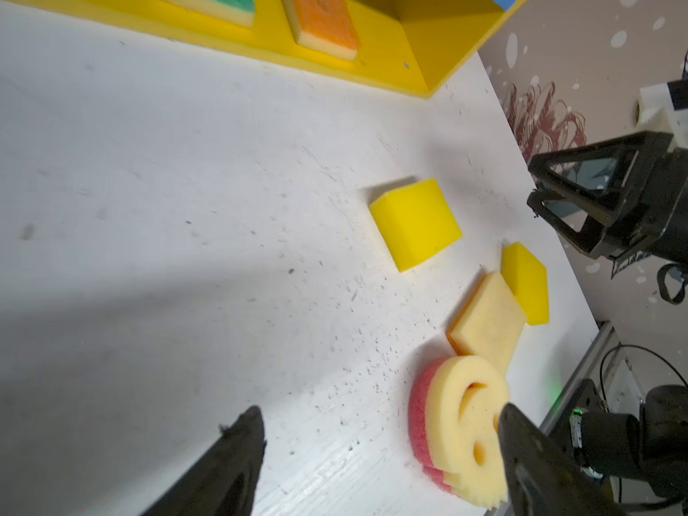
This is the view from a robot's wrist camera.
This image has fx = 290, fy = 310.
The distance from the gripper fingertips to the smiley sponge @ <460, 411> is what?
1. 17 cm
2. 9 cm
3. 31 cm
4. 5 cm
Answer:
1
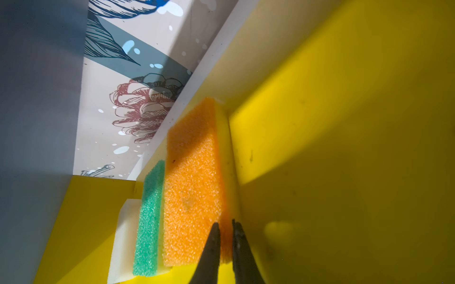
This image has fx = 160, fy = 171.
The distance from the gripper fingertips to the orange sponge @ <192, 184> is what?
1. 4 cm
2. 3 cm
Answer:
1
